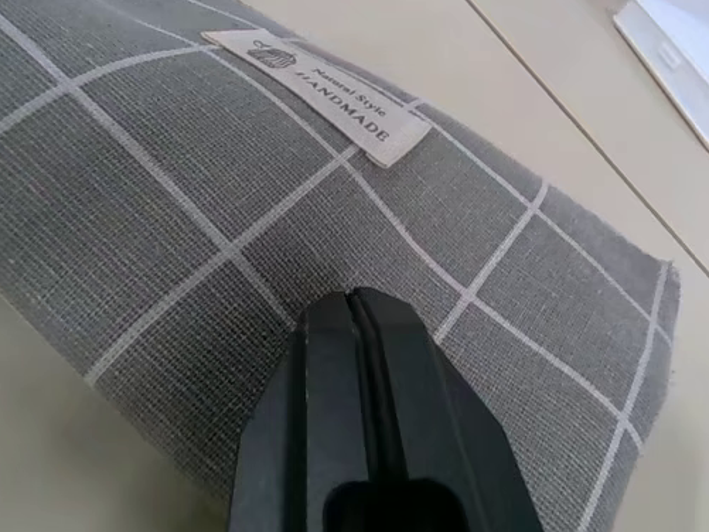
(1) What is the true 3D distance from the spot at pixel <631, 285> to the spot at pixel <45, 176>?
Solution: 128 millimetres
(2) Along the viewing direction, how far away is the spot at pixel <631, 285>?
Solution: 138 millimetres
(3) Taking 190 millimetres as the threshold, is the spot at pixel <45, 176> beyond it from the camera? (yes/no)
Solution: no
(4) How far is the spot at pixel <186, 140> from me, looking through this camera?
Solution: 97 millimetres
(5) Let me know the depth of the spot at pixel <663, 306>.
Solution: 140 millimetres
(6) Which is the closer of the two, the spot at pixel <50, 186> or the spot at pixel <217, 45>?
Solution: the spot at pixel <50, 186>
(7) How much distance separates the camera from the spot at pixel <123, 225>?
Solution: 86 millimetres
